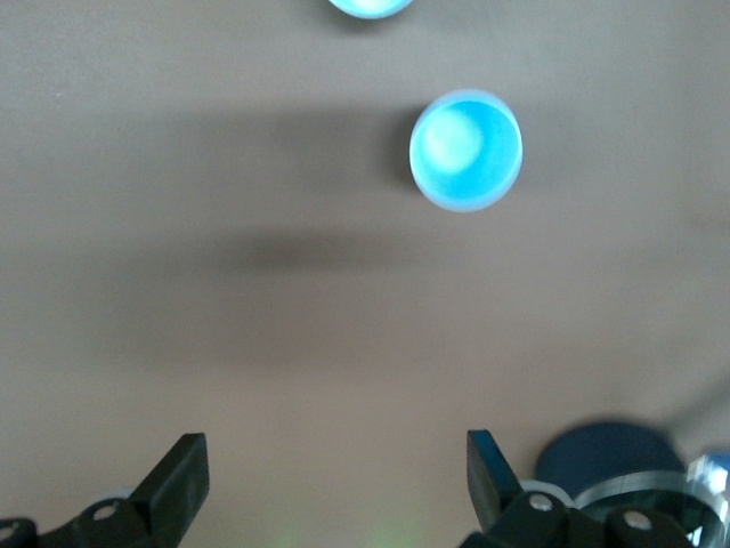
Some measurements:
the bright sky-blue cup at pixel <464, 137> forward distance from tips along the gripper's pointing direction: 21.7 centimetres.
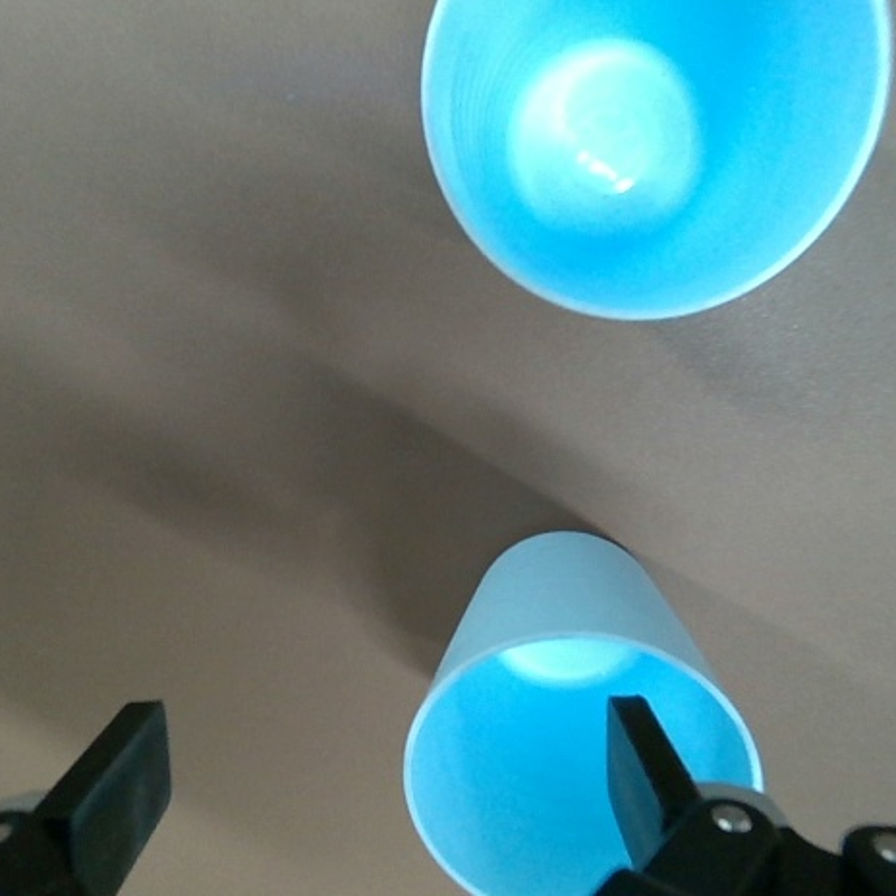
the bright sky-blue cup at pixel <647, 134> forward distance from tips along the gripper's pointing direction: 5.5 centimetres.
